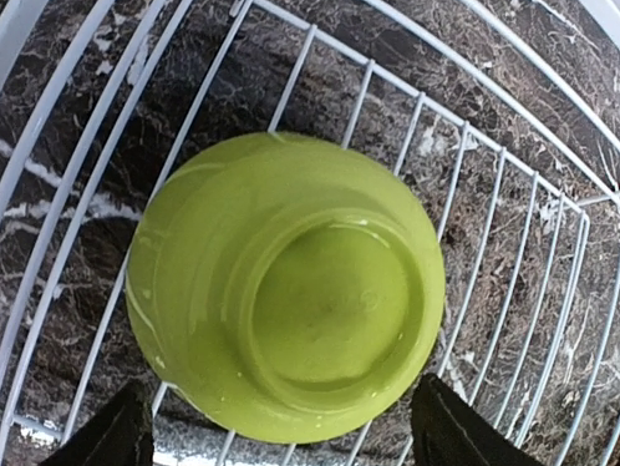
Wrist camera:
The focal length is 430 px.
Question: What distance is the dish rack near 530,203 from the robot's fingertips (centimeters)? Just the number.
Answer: 22.0

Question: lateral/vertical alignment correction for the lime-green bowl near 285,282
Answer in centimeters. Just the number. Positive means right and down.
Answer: [0.0, -2.1]

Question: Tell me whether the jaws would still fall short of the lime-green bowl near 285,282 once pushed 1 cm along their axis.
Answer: yes

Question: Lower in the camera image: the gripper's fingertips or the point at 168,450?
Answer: the point at 168,450

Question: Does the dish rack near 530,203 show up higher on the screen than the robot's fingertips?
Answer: yes

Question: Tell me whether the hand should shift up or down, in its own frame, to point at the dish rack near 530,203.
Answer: down

